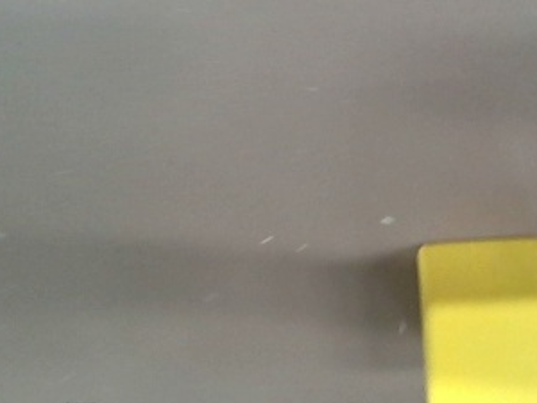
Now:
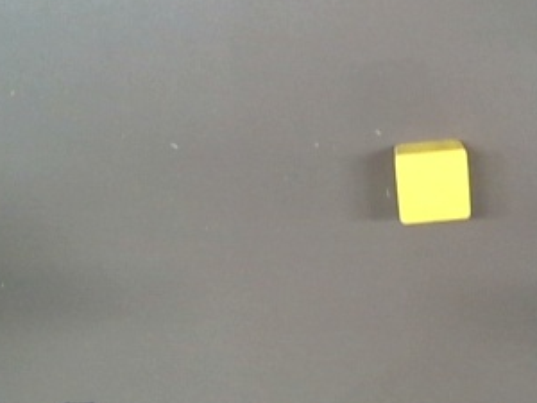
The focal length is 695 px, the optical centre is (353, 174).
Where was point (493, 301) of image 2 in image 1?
out of view
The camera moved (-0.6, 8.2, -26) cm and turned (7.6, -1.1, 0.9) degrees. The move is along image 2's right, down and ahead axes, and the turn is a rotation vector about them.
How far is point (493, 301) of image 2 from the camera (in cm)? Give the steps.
Match in image 1: out of view, so can't triangulate
Depth by eye ≈ 53.5 cm
